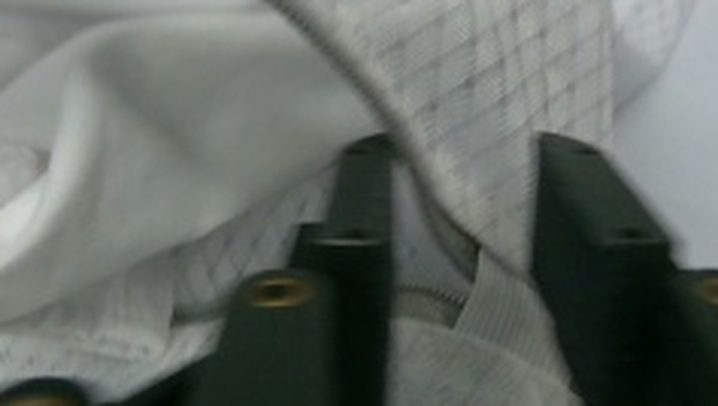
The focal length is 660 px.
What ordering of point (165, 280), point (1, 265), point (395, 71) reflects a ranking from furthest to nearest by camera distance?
point (165, 280), point (1, 265), point (395, 71)

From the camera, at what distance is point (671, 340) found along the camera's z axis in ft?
0.23

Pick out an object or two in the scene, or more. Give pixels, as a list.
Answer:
- mesh bag (483, 10)

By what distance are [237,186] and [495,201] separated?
0.05m

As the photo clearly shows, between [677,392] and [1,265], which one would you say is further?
[1,265]

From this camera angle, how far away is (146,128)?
12.7 cm

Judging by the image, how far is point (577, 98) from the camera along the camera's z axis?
0.375 feet

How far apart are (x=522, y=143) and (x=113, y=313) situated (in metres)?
0.09

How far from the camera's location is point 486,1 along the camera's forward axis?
0.326 feet

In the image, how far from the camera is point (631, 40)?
0.17 metres

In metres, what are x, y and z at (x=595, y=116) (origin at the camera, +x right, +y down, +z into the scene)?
(0.044, -0.016, 0.118)

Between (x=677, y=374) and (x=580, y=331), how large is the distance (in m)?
0.01

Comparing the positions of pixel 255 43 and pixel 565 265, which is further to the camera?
pixel 255 43

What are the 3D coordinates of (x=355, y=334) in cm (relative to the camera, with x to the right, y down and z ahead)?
(0.0, 1.5, 7.8)

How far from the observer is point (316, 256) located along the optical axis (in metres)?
0.08

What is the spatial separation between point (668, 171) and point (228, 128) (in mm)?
105

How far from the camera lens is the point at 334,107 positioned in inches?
5.00

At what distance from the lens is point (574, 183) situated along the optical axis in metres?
0.09
